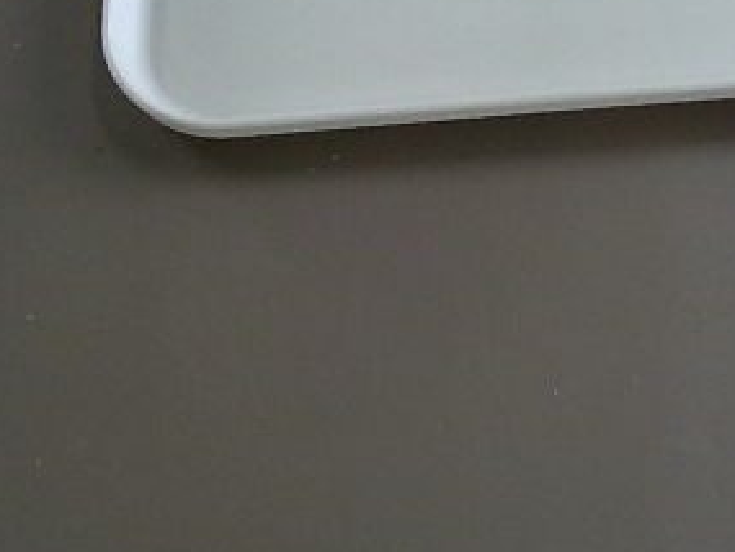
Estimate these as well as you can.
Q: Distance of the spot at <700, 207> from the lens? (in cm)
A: 30.5cm
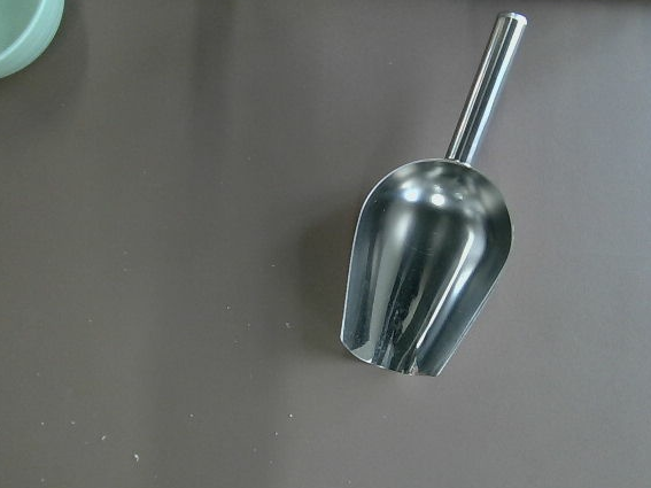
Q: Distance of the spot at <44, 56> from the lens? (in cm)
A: 38.7cm
